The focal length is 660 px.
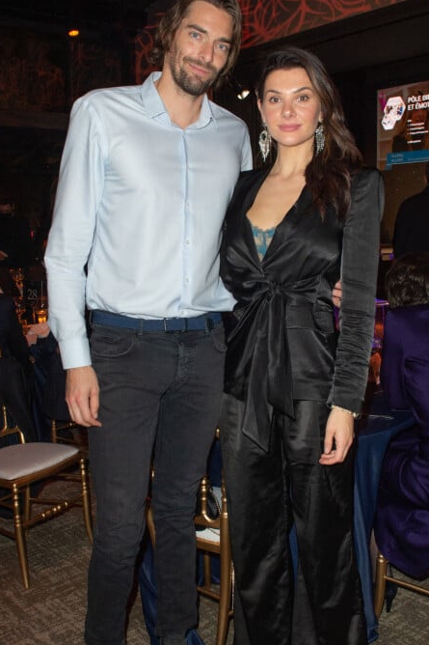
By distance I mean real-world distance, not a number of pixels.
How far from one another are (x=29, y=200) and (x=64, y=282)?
34.9 ft

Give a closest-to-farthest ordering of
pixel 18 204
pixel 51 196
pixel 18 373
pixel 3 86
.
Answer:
pixel 18 373 < pixel 3 86 < pixel 51 196 < pixel 18 204

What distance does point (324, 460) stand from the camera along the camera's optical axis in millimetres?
1560

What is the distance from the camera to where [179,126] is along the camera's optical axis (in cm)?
172

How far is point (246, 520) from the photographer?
1.65m

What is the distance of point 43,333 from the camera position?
3.59 meters

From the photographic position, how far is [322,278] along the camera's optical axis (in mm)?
1606

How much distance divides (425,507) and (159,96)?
147cm

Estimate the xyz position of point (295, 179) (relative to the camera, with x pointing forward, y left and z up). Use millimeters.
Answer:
(1697, -205, 362)

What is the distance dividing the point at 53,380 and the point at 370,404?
169cm

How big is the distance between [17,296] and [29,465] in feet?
8.55

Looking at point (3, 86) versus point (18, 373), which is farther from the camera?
point (3, 86)

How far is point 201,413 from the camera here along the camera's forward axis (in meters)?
1.72

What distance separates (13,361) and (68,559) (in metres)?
0.88

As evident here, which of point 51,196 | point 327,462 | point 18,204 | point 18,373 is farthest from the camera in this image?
point 18,204

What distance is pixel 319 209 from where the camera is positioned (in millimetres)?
1559

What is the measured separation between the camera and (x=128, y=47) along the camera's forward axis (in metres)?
7.52

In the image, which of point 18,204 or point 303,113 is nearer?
point 303,113

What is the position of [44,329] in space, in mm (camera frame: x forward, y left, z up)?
(3595, 923, -40)

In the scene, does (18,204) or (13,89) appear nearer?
(13,89)

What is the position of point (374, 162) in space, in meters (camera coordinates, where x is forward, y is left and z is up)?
(7.08, -1.69, 1.68)

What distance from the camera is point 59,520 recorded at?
3.20 meters

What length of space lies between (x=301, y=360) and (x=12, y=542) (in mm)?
2061
